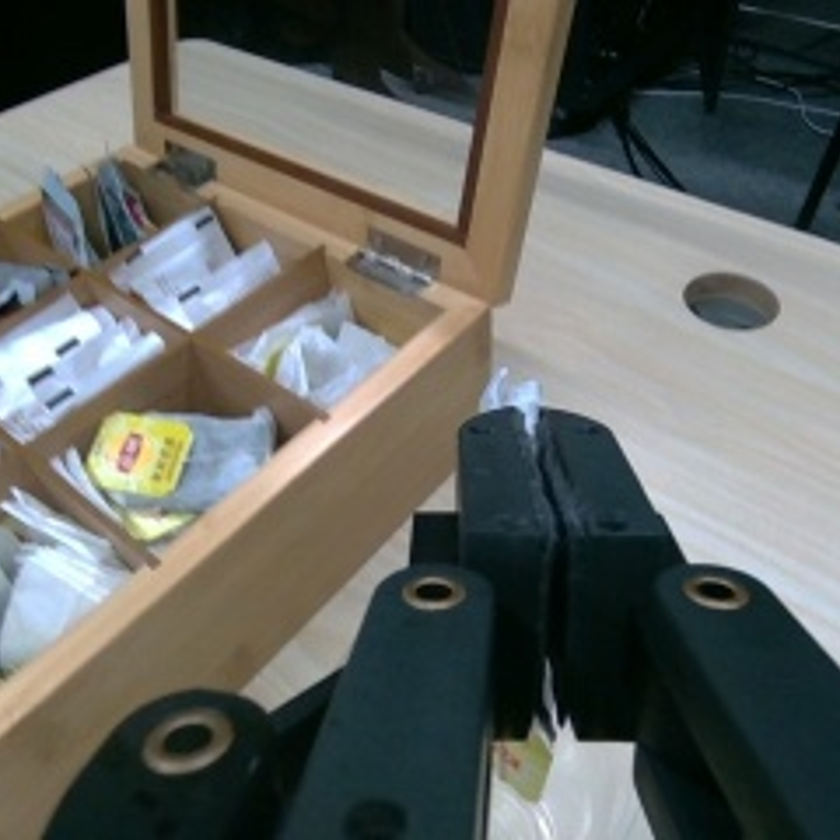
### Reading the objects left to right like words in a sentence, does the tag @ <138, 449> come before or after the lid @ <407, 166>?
before

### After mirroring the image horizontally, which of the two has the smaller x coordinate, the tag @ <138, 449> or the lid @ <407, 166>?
the lid

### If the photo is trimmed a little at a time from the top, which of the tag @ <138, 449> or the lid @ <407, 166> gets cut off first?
the lid

